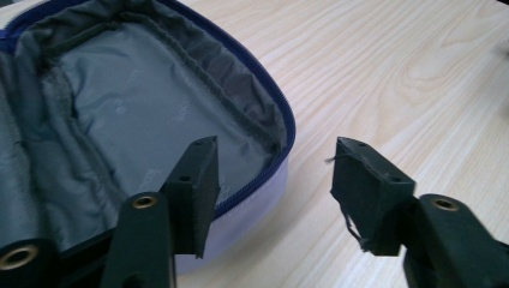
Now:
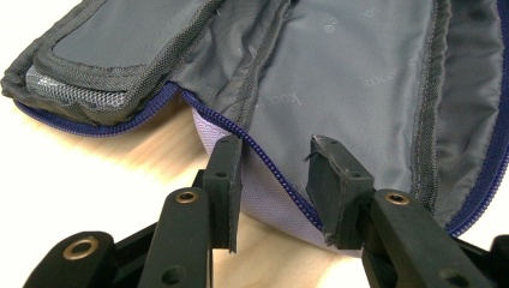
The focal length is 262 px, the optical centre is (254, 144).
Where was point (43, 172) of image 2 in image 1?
out of view
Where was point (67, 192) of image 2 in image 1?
out of view
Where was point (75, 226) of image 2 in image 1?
out of view
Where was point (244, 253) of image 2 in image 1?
out of view
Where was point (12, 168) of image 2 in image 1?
out of view
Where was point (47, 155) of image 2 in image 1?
out of view
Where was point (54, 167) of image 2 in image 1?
out of view
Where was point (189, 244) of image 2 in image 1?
on the gripper
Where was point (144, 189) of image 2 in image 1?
out of view
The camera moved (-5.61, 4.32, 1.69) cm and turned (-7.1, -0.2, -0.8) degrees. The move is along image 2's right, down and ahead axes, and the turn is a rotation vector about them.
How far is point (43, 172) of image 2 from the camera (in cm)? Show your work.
In image 1: out of view, so can't triangulate
Depth by eye: about 12.2 cm
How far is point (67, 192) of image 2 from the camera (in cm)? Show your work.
In image 1: out of view, so can't triangulate
Depth by eye: about 11.8 cm
